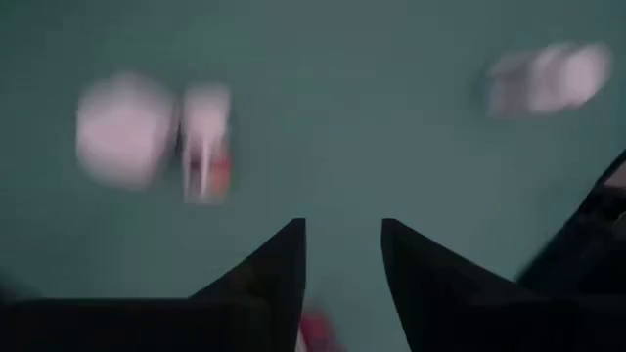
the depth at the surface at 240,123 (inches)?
10.1
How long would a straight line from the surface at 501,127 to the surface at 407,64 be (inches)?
4.9
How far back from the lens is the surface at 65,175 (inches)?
9.1
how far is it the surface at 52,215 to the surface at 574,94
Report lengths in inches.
16.1
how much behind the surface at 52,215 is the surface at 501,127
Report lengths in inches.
3.4
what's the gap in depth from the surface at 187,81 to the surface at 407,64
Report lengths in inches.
1.6
